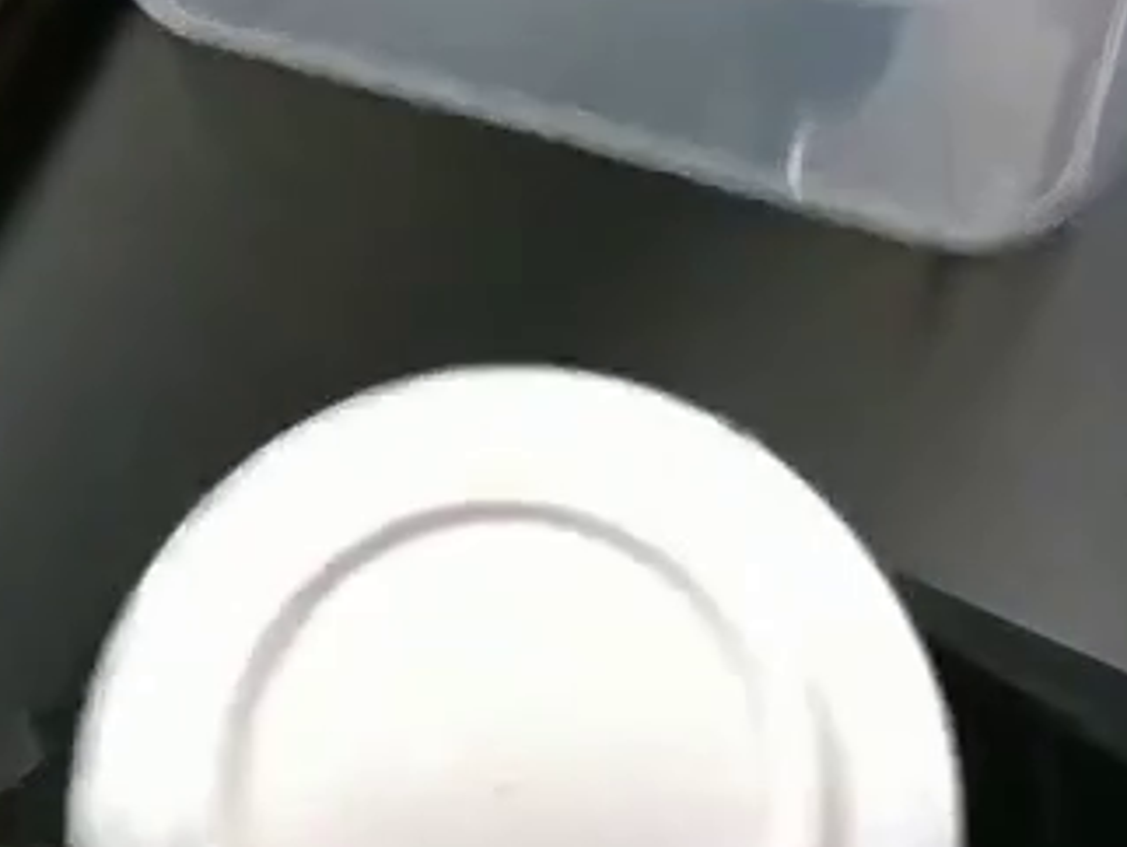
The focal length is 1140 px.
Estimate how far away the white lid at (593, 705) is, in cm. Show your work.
Real size: about 4.8 cm
Edge pixels: (89, 705), (939, 705)
Apparent size = 939 - 89 = 850 px
Distance from the camera = focal length * real size / apparent size = 1140 * 4.8 / 850 = 6.4 cm
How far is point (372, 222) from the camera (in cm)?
19.2
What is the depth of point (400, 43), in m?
0.182
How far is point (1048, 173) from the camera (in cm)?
15.7
